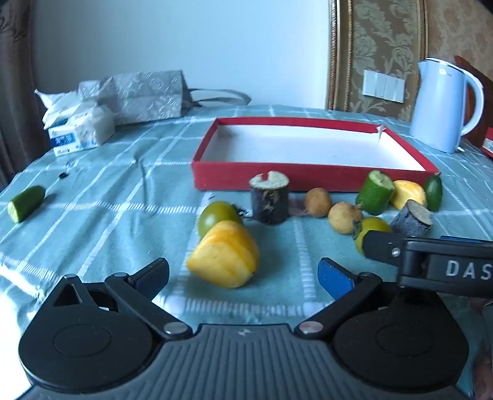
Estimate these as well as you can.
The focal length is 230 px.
* **the yellow chunk seen at 225,258 distance to camera:** 14.1 cm
* **camera range to the shallow red-walled cardboard tray seen at 331,154:** 32.3 cm
* **the yellow chunk seen at 225,258 est. width:** 4.0 cm
